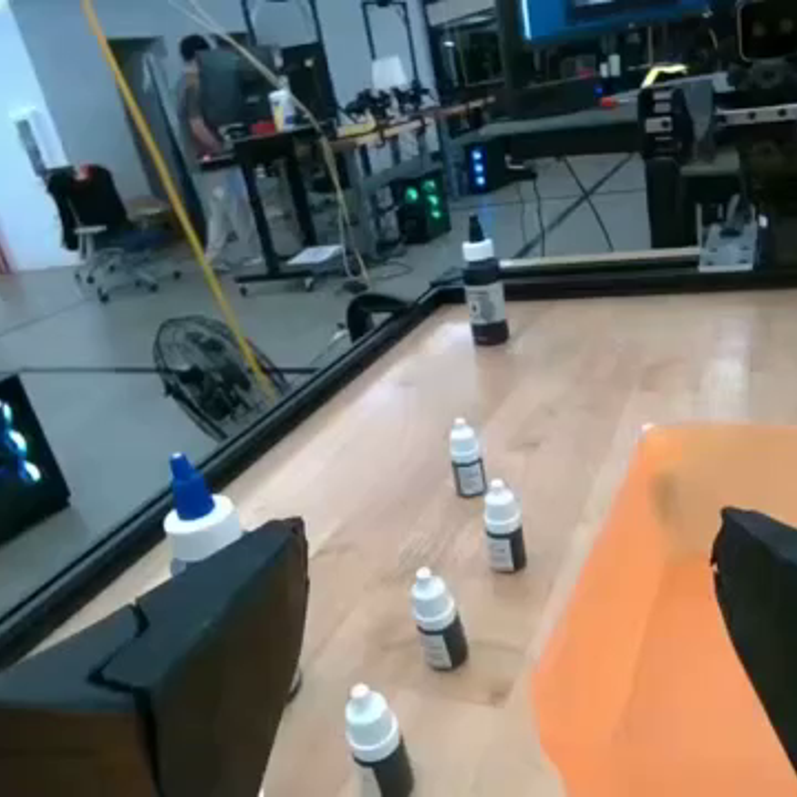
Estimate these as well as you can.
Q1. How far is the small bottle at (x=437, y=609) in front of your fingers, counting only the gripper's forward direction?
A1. ~0.156 metres.

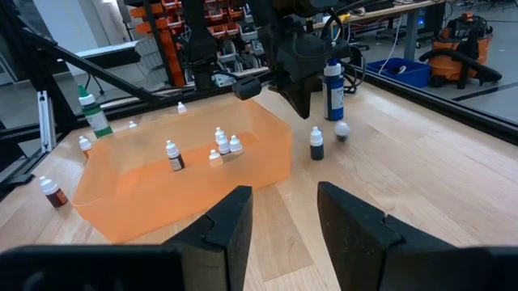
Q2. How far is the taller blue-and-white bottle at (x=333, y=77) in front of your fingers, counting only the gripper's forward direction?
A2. ~0.340 metres.

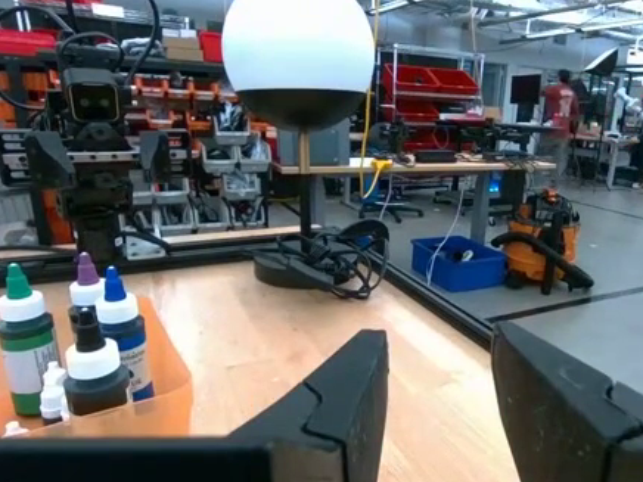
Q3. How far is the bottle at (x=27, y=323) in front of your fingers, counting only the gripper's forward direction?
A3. ~0.218 metres.

